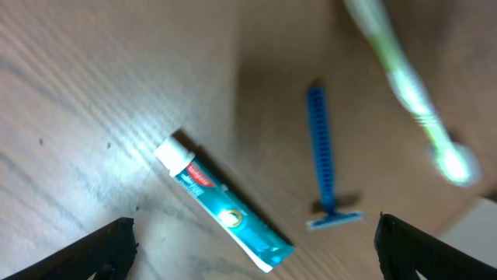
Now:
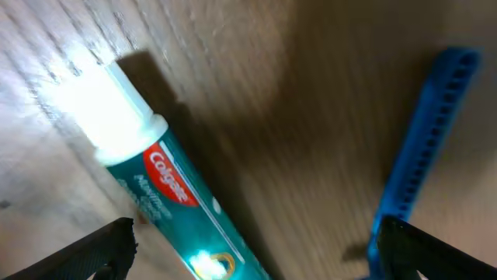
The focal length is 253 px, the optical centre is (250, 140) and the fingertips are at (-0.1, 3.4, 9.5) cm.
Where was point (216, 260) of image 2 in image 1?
[230, 213]
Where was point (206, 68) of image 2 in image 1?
[205, 129]
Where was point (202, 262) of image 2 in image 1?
[224, 215]
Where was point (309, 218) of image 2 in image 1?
[280, 189]
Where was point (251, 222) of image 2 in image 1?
[249, 196]
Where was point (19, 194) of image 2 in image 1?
[143, 202]
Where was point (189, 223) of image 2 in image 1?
[212, 195]
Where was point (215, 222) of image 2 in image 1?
[224, 194]
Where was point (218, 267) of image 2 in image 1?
[232, 216]
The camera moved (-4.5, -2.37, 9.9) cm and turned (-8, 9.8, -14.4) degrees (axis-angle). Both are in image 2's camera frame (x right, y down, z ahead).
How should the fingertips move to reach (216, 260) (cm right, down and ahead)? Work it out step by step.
Same point in image 1: (230, 213)
Lens distortion: small
Without the rotation = (230, 213) rotated by (8, -9.8, 14.4) degrees = (174, 165)
Shift in y = 165 − 260 = -95 px
Pixels from centre = 165 − 140 = 25 px
Depth = (focal length × move down − pixels from centre × move ahead) / shift = (253 × (-2.37) − 25 × 9.9) / (-95) = (-599.61 − 247.5) / (-95) = -847.11 / (-95) = 8.9 cm
Right of the camera = (x − centre x) × depth / focal length = (216 − 250) × 8.9 / 253 = -1.2 cm
Down from the camera = (y − centre y) × depth / focal length = (260 − 140) × 8.9 / 253 = 4.2 cm
From the fingertips = (right, down, depth) − fingertips = (-1.2, 4.2, 8.9) − (-0.1, 3.4, 9.5) = (-1.1, 0.8, -0.6) cm
Between the fingers? yes
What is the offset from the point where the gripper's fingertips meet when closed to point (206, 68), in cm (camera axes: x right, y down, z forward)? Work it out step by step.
Same point in image 1: (205, 129)
Lens distortion: small
Without the rotation = (205, 129) rotated by (8, -9.8, 14.4) degrees = (167, 75)
Shift in x = 167 − 206 = -39 px
Pixels from centre = 167 − 250 = -83 px
Depth = (focal length × move right − pixels from centre × move ahead) / shift = (253 × (-4.5) − (-83) × 9.9) / (-39) = (-1138.5 − (-821.7)) / (-39) = -316.8 / (-39) = 8.1 cm
Right of the camera = (x − centre x) × depth / focal length = (206 − 250) × 8.1 / 253 = -1.4 cm
Down from the camera = (y − centre y) × depth / focal length = (68 − 140) × 8.1 / 253 = -2.3 cm
From the fingertips = (right, down, depth) − fingertips = (-1.4, -2.3, 8.1) − (-0.1, 3.4, 9.5) = (-1.3, -5.7, -1.4) cm
Between the fingers? no
